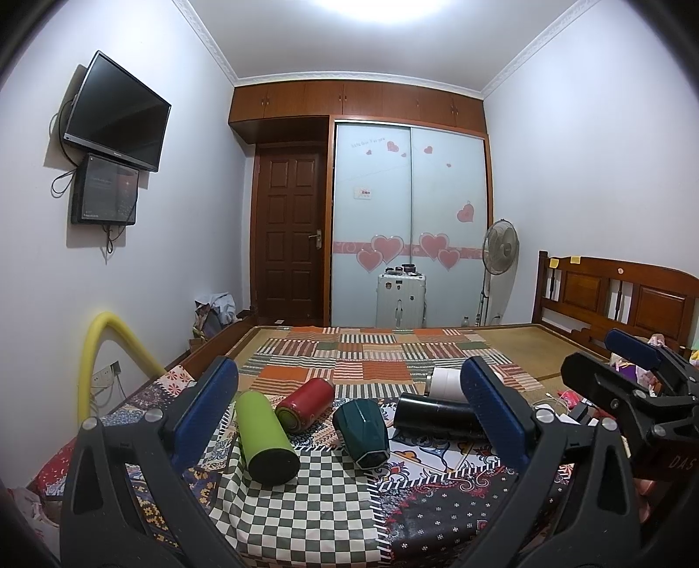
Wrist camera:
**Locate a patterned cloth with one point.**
(305, 503)

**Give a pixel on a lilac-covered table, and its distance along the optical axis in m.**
can't see any lilac-covered table

